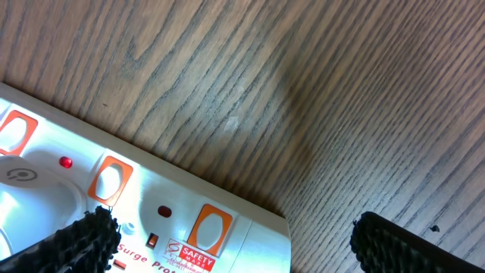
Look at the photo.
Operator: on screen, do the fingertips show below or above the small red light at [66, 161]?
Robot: Below
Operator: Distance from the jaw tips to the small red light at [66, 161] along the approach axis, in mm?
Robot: 30 mm
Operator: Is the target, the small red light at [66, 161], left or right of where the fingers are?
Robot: Left
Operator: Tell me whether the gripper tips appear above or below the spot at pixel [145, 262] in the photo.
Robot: Above
